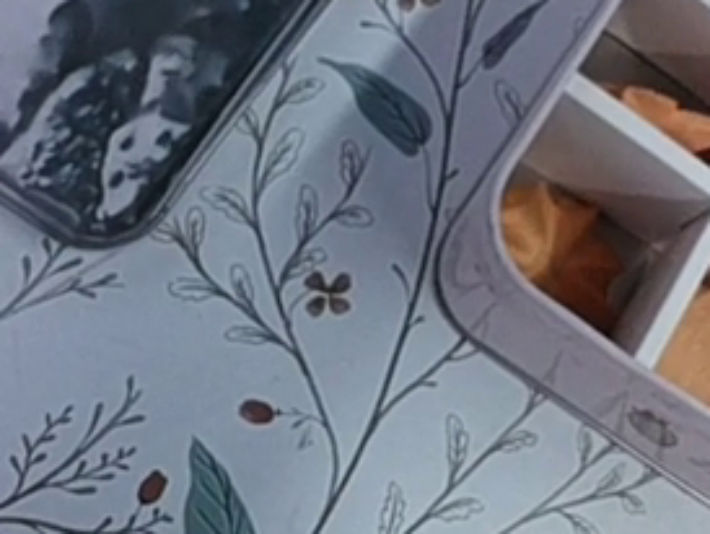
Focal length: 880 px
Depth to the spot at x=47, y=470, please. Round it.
approx. 20 cm
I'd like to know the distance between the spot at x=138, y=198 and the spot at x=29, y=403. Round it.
approx. 6 cm
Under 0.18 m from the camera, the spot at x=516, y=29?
no
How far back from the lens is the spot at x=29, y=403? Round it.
approx. 20 cm
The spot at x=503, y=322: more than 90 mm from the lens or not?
yes
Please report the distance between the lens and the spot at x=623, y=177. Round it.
approx. 19 cm
